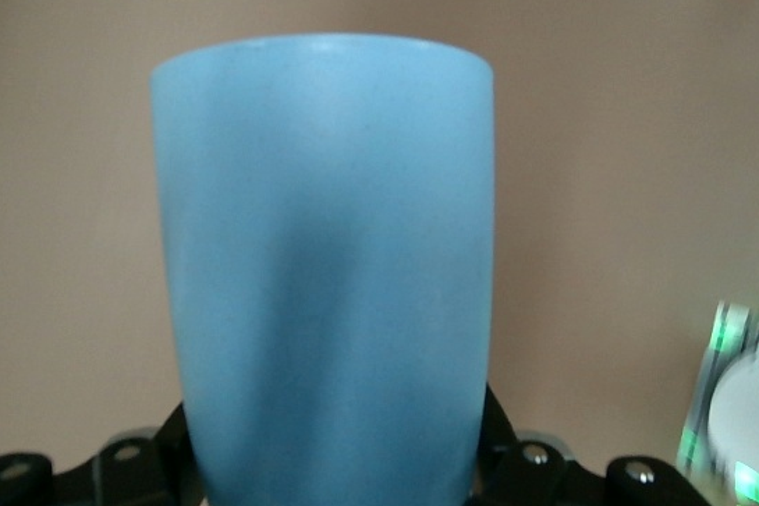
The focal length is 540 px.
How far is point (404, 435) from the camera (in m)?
0.097
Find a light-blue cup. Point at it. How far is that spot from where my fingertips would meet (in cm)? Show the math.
Where the fingertips would meet: pixel (346, 391), depth ≈ 16.4 cm
Light-blue cup: pixel (325, 161), depth ≈ 8.4 cm
Forward = object depth − fingertip depth = 8.4 − 16.4 = -8.0 cm
Right of the fingertips ≈ 0.2 cm
Down from the fingertips ≈ -6.6 cm
Distance = √(forward² + right² + down²) = √((-8.0)² + 0.2² + (-6.6)²) = 10.4 cm
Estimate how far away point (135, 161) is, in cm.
47.8
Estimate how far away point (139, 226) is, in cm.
48.1
